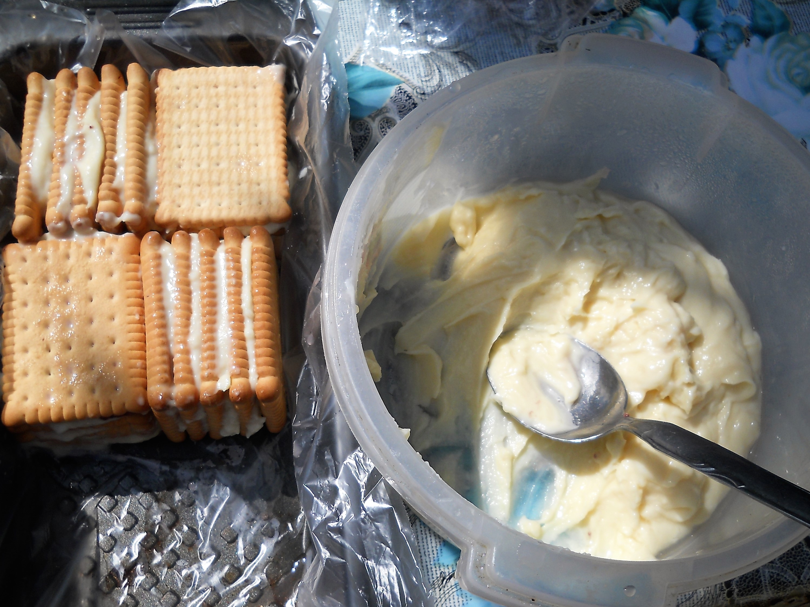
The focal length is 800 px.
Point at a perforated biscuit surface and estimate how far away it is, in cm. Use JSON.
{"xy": [222, 147], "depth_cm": 29.3}
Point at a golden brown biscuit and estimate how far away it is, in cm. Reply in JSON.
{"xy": [182, 340], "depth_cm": 26.9}
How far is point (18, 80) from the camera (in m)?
0.301
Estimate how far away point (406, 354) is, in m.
0.268
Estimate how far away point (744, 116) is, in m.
0.254
